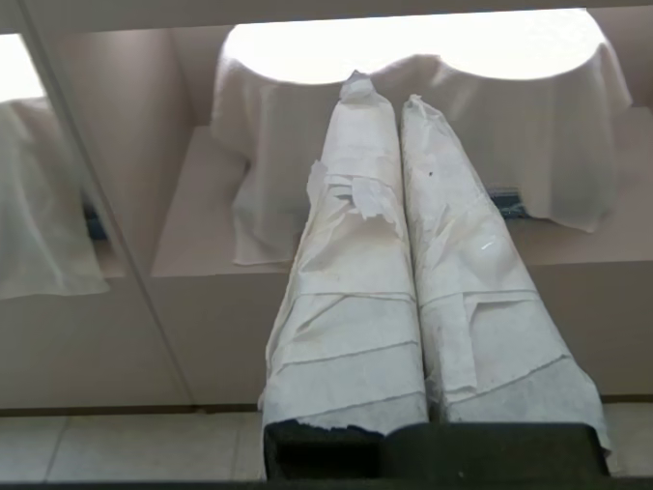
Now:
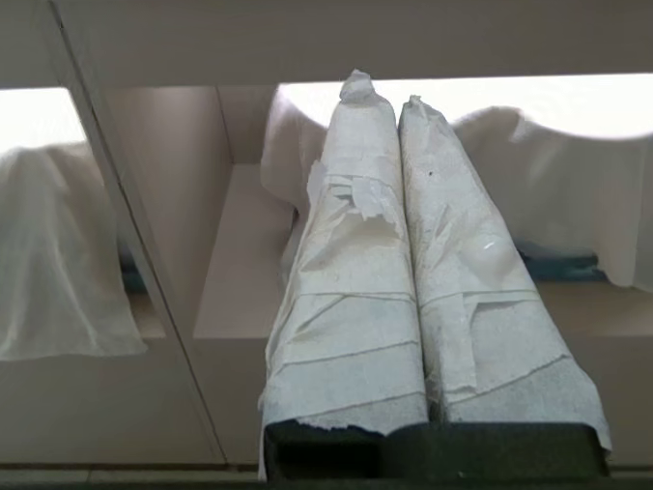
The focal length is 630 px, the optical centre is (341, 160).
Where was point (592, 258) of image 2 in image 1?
[514, 196]
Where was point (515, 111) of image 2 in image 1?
[435, 58]
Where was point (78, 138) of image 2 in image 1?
[37, 88]
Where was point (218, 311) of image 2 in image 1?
[175, 253]
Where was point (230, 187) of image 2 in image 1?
[190, 144]
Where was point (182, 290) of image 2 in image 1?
[139, 230]
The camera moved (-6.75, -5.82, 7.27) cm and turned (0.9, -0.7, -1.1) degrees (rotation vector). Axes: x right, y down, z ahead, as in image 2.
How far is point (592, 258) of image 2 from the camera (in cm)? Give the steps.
In image 1: (514, 196)
Lens distortion: small
With the camera's turn undone = (514, 196) rotated by (-0.9, 0.7, 1.1) degrees = (522, 209)
Shift in x = 522 − 592 = -70 px
Pixels from centre = 522 − 341 = 181 px
Depth = (focal length × move right − pixels from centre × move ahead) ÷ shift = (630 × (-6.75) − 181 × 7.27) ÷ (-70) = (-4252.5 − 1315.87) ÷ (-70) = -5568.37 ÷ (-70) = 79.5 cm
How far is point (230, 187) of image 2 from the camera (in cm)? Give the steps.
In image 1: (190, 144)
Lens distortion: small
With the camera's turn undone = (190, 144) rotated by (-0.9, 0.7, 1.1) degrees = (198, 151)
Shift in y = 151 − 187 = -36 px
Pixels from centre = 151 − 160 = -9 px
Depth = (focal length × move down − pixels from centre × move ahead) ÷ shift = (630 × (-5.82) − (-9) × 7.27) ÷ (-36) = (-3666.6 − (-65.43)) ÷ (-36) = -3601.17 ÷ (-36) = 100.0 cm
